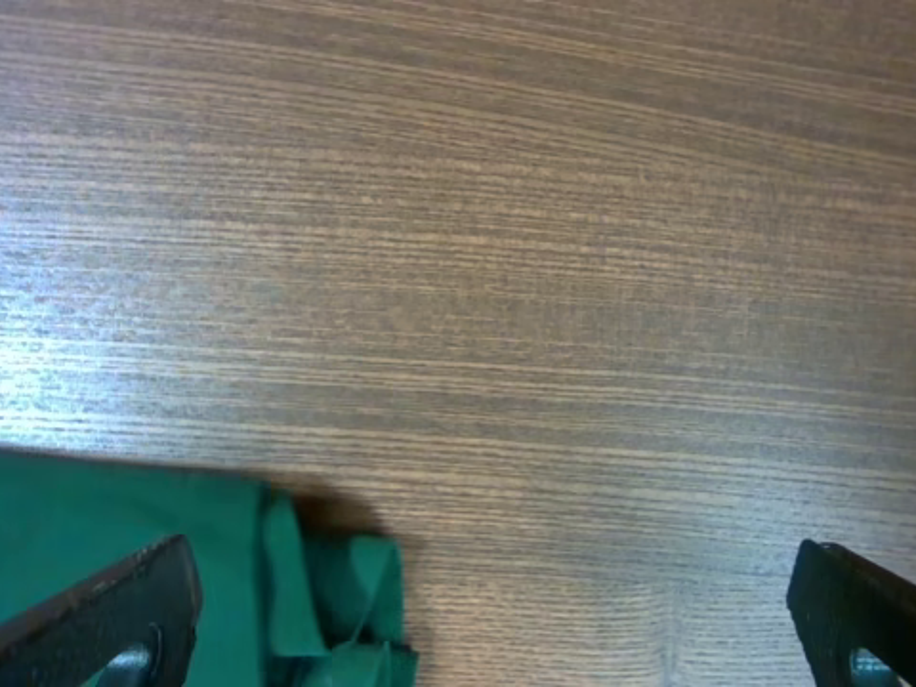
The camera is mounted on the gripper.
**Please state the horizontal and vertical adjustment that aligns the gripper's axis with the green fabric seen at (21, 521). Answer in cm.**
15.3 left; 6.0 down

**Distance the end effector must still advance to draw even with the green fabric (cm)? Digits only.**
7.8

